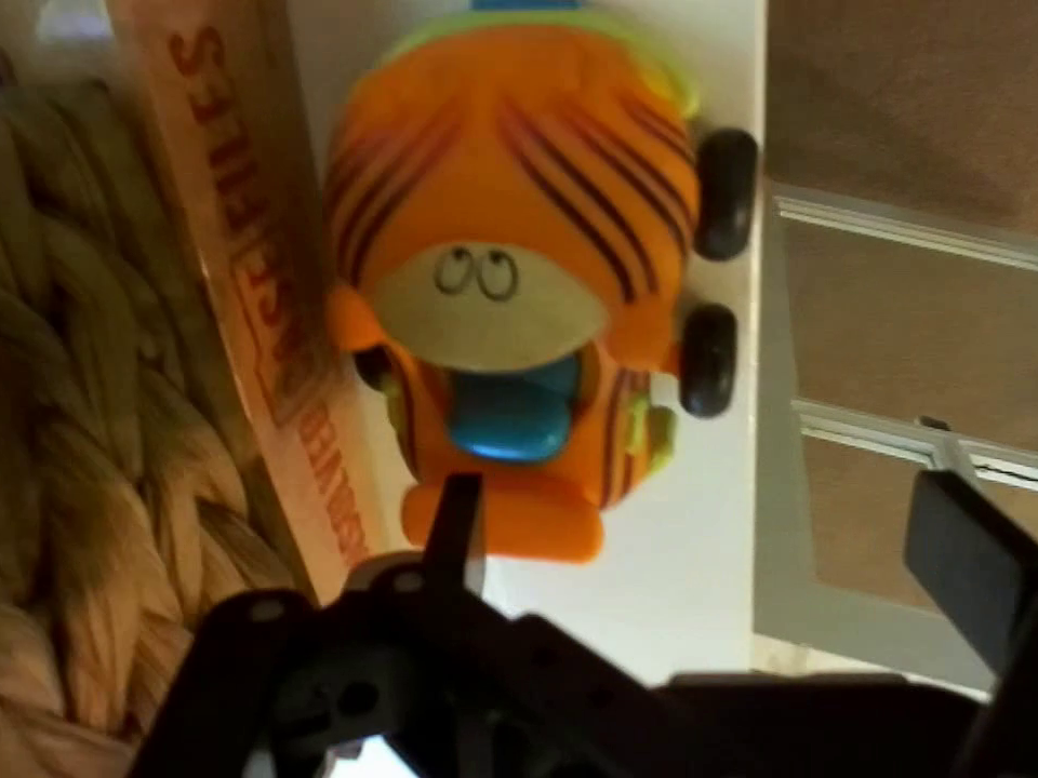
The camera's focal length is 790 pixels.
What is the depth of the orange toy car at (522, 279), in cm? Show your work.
Actual size ≈ 6.8 cm
Opposite edges: (335, 258), (678, 298)
Size in pixels = √((678 − 335)² + (298 − 258)²) = 345 px
Distance from the camera = focal length × actual size ÷ size in pixels = 790 × 6.8 ÷ 345 = 15.6 cm
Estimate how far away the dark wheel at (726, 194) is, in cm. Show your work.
Actual size ≈ 2.9 cm
Opposite edges: (726, 258), (728, 129)
Size in pixels = √((728 − 726)² + (258 − 129)²) = 129 px
Distance from the camera = focal length × actual size ÷ size in pixels = 790 × 2.9 ÷ 129 = 17.8 cm
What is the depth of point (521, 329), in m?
0.148
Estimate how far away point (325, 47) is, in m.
0.189
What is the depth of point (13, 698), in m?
0.122
